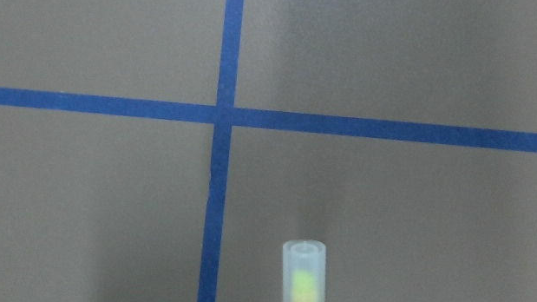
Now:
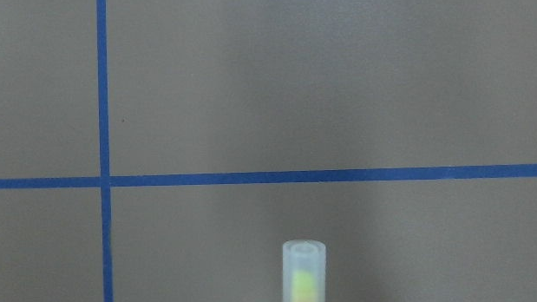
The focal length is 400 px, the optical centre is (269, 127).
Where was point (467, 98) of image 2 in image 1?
[102, 2]
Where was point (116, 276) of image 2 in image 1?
out of view
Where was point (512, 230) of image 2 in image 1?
[131, 191]
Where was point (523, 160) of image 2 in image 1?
[159, 97]
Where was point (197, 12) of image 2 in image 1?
out of view
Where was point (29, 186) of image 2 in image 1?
out of view
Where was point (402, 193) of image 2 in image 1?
[2, 124]
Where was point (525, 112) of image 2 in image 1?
[171, 31]
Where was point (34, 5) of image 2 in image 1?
out of view
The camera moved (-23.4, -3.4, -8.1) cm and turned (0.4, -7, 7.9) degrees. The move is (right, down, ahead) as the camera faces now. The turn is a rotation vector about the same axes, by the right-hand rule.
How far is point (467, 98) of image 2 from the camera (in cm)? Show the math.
In image 1: (102, 2)
Lens distortion: small
Corrected for the turn = (102, 2) rotated by (-0.4, 7, -7.9) degrees = (143, 30)
Parallax in x = 143 − 467 = -324 px
Pixels from centre = 143 − 269 = -126 px
Depth = (focal length × move right − pixels from centre × move ahead) / parallax = (400 × (-23.4) − (-126) × (-8.1)) / (-324) = (-9360 − 1020.6) / (-324) = -10380.6 / (-324) = 32.0 cm
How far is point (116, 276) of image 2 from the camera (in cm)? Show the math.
In image 1: out of view, so can't triangulate
Depth ≈ 37.8 cm
